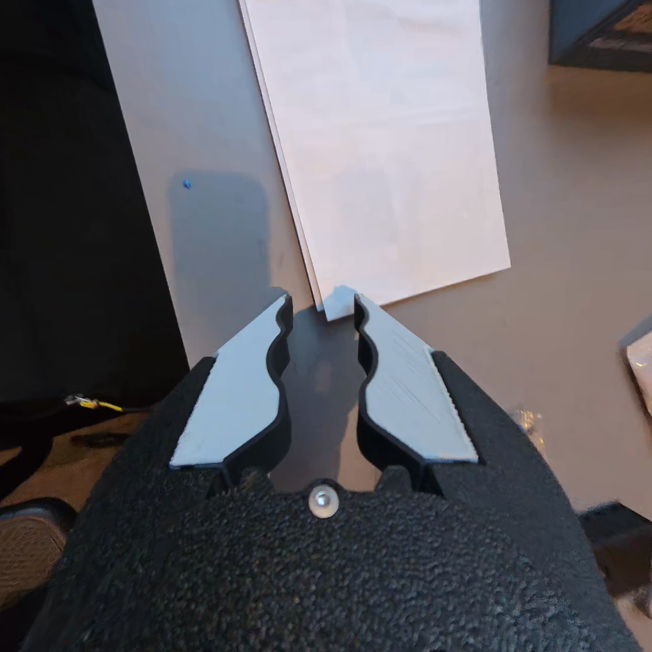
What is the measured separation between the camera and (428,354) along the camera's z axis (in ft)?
0.311

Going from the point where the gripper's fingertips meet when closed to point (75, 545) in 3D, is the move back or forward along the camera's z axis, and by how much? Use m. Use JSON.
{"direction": "back", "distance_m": 0.104}

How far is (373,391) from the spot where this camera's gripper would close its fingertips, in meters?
0.081

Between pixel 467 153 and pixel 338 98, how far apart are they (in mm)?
84

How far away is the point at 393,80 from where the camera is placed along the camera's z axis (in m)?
0.151

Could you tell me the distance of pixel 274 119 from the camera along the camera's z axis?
0.140m

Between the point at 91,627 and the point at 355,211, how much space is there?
0.166m

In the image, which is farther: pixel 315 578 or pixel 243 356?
pixel 243 356

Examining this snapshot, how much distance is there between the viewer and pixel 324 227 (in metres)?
0.153

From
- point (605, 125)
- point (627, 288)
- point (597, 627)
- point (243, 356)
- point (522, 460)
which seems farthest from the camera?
point (627, 288)

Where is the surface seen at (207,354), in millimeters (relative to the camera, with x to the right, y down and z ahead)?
(-65, 16, 150)

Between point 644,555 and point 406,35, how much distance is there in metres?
0.413

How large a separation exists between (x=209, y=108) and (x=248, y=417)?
15.1 cm

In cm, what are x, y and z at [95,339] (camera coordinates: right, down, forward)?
(-17.1, 1.0, 20.3)

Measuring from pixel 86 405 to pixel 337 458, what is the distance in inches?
8.01

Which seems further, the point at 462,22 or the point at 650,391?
the point at 650,391

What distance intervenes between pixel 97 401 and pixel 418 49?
1.079 ft

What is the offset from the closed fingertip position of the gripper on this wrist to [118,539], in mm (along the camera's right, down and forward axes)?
(-37, 53, -103)

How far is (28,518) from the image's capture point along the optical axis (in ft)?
0.464

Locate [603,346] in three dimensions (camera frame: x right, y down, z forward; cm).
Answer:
(22.1, 1.6, 21.8)

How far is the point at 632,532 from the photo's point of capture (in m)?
0.216

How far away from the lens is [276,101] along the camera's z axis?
139 mm

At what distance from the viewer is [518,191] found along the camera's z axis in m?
0.183

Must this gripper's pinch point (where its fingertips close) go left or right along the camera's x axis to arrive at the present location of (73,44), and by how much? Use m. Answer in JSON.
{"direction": "left", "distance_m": 0.174}

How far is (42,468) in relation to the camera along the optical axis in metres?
0.727

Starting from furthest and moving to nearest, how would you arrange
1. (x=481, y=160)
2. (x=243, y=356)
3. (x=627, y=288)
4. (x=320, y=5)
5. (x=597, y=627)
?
(x=627, y=288) → (x=481, y=160) → (x=320, y=5) → (x=243, y=356) → (x=597, y=627)

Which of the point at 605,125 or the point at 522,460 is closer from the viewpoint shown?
the point at 522,460
